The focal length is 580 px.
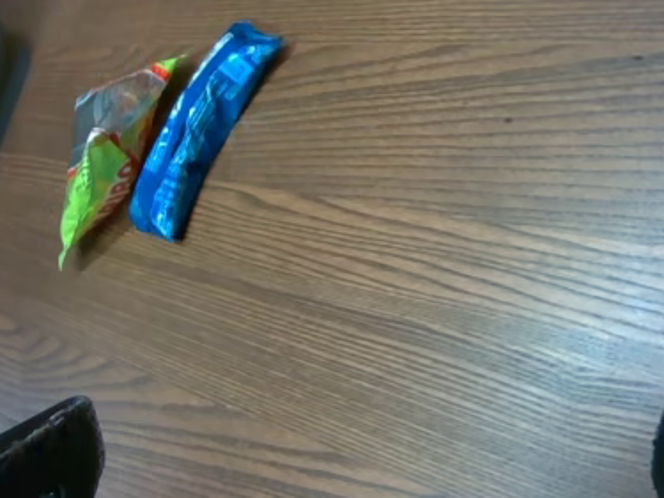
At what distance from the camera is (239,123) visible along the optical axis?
18.73 inches

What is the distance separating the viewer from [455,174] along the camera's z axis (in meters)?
0.37

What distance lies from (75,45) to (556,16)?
50.2cm

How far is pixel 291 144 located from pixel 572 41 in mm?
214

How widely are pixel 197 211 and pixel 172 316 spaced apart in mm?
86

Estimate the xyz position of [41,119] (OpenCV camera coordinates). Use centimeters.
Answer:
(-30.6, -13.8, 62.2)

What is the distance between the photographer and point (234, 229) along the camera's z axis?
0.46 metres

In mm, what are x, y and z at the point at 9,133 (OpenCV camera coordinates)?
(-353, -127, 648)

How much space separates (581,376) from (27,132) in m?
0.60

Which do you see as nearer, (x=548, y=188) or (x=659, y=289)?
(x=659, y=289)

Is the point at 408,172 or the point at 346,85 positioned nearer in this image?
the point at 408,172

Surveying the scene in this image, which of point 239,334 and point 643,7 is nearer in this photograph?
point 643,7

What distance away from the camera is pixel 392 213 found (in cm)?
38.9

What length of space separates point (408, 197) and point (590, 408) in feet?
0.56

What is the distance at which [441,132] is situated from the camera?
381 mm

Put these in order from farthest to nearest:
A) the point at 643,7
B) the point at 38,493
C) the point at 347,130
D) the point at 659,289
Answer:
the point at 347,130 > the point at 643,7 > the point at 659,289 > the point at 38,493

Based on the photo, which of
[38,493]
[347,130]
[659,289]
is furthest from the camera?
[347,130]

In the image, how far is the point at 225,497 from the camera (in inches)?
16.33

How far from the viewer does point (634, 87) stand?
32.2 centimetres

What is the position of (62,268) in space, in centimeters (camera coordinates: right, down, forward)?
(-25.0, 1.7, 55.4)

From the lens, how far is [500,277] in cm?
34.3

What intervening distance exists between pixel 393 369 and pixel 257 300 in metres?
0.12

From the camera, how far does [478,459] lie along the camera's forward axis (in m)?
0.33
